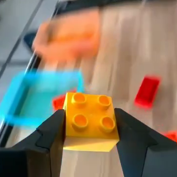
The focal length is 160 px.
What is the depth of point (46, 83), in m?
0.43
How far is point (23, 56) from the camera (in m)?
2.21
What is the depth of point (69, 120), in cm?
8.9
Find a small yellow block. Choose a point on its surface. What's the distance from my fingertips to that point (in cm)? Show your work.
Where the fingertips would meet: pixel (89, 117), depth: about 11.0 cm
Small yellow block: pixel (89, 120), depth: about 9.1 cm
Forward = object depth - fingertip depth = 9.1 - 11.0 = -1.9 cm
Right of the fingertips: about -0.2 cm
Down from the fingertips: about -0.2 cm
Total distance = sqrt(forward^2 + right^2 + down^2) = sqrt((-1.9)^2 + (-0.2)^2 + (-0.2)^2) = 1.9 cm
